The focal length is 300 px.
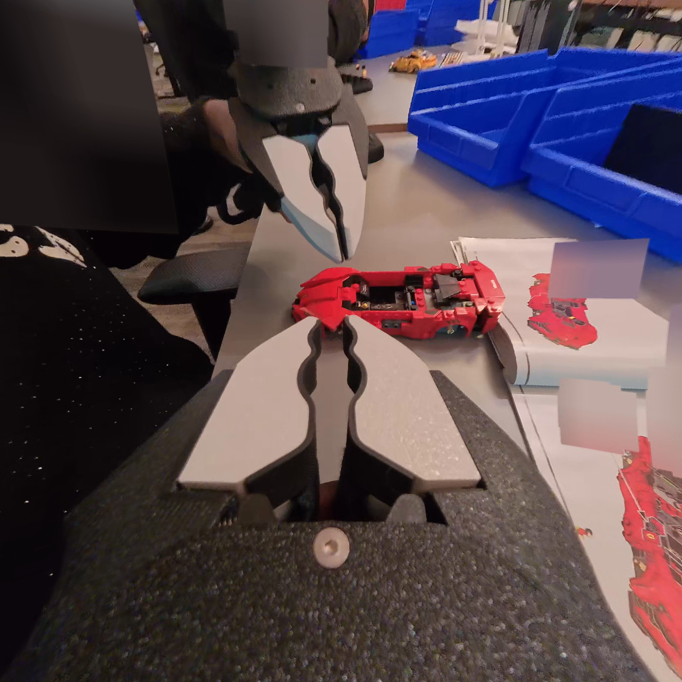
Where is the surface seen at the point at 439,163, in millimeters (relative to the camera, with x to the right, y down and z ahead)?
(157, -283, 480)

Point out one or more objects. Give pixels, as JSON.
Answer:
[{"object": "car", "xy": [401, 303]}]

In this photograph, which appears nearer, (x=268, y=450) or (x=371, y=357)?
(x=268, y=450)

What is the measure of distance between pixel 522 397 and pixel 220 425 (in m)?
0.209

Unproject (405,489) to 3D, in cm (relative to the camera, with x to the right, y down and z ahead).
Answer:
(1.4, 3.2, 6.5)

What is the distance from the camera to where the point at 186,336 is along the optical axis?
3.751ft

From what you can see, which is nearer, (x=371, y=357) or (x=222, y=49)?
(x=371, y=357)

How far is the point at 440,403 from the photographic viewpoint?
0.276ft

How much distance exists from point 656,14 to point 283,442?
3038mm

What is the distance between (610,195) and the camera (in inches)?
12.04

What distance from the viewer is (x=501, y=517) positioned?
5.9 centimetres

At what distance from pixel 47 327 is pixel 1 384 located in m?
0.042

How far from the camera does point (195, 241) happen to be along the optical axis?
1616 millimetres

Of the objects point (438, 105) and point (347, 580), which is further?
point (438, 105)

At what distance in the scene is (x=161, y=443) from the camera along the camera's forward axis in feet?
0.233

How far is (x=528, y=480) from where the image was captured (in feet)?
0.215

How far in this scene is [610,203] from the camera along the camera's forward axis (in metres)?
0.309

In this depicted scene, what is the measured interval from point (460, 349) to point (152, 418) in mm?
239
